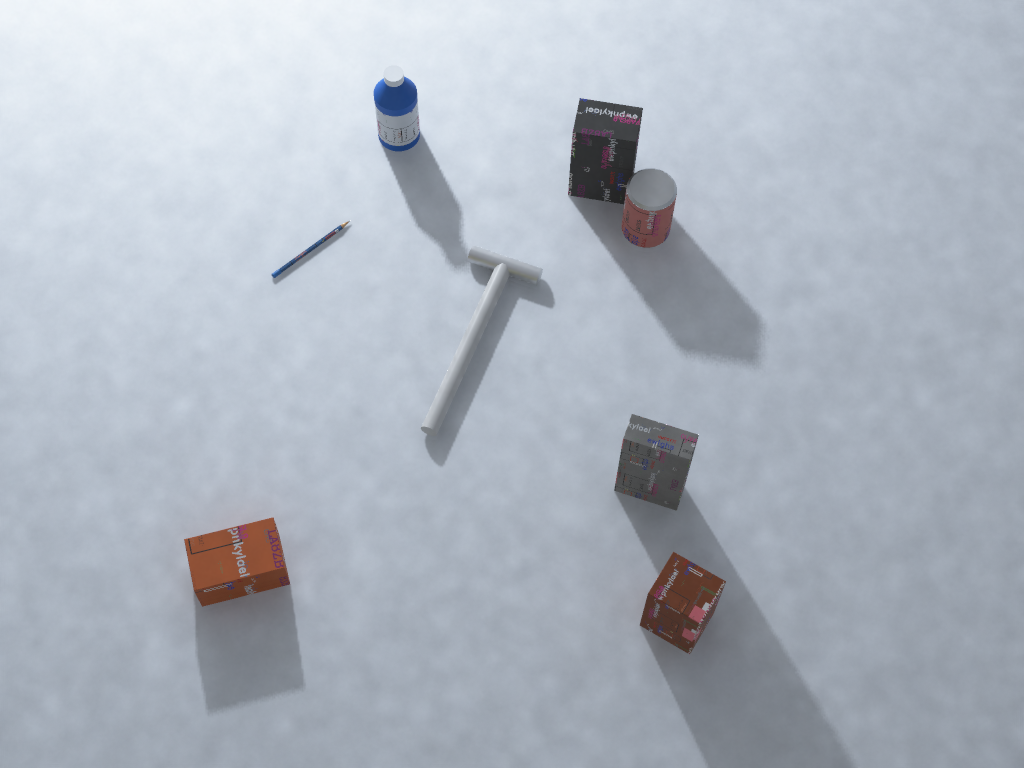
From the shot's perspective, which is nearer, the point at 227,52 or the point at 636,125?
the point at 636,125

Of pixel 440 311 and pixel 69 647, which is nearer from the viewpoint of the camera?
pixel 69 647

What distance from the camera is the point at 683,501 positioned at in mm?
2165

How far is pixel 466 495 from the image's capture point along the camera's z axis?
2.166 m

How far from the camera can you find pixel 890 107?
2.475 meters

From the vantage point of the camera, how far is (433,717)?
202.4 centimetres

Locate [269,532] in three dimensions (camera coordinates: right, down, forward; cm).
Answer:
(-32.2, 19.7, 206.9)

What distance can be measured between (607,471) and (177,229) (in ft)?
2.474

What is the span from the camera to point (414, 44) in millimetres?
2523

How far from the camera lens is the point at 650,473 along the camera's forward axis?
81.92 inches

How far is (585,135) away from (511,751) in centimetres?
87.4

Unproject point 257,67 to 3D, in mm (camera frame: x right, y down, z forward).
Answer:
(-409, -508, 2499)

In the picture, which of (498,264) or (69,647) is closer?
(69,647)

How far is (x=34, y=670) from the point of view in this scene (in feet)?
6.717

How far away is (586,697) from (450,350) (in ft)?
1.795

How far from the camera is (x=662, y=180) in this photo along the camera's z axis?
2.275 metres

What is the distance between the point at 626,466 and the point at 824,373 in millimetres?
367
